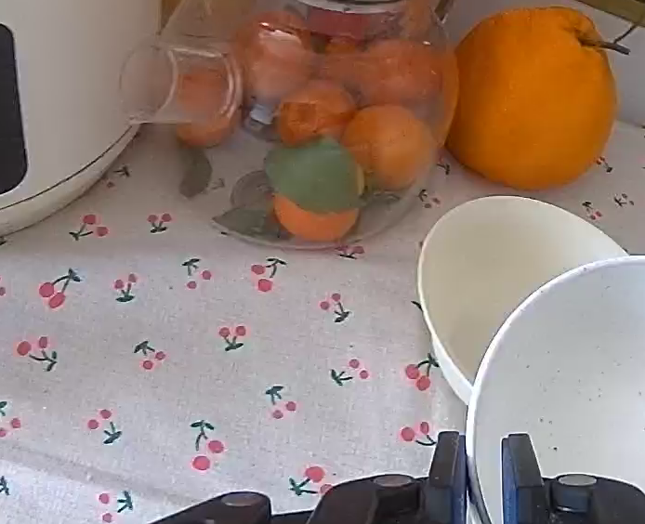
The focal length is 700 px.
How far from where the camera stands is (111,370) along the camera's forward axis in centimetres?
25.2

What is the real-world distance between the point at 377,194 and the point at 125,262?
112 mm

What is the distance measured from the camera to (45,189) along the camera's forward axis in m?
0.265

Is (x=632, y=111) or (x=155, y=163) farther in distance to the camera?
(x=632, y=111)

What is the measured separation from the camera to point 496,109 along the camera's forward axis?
12.59 inches

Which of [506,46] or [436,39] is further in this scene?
[506,46]

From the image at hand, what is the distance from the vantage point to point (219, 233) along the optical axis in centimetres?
30.0

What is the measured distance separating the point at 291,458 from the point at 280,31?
0.509 feet

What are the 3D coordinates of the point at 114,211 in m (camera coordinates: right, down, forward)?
(-0.094, -0.023, 0.300)

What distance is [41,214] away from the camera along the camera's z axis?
277 millimetres

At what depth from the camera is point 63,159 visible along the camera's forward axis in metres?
0.262

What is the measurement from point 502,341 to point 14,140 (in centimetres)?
18.9

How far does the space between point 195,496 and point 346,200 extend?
0.132m

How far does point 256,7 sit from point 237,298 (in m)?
0.114

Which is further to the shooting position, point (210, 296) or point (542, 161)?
point (542, 161)

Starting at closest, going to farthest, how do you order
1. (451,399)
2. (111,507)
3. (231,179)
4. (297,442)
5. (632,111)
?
(111,507) < (297,442) < (451,399) < (231,179) < (632,111)

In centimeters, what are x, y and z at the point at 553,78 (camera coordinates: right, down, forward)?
(10.6, -8.8, 30.6)

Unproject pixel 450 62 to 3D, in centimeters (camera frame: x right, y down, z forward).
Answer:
(5.4, -8.9, 29.7)

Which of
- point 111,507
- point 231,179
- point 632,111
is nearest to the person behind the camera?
point 111,507

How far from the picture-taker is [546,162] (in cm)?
32.8

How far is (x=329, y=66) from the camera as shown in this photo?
26.2 cm

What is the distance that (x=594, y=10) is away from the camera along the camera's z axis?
0.405m

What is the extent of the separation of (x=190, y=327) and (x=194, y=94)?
3.52 inches
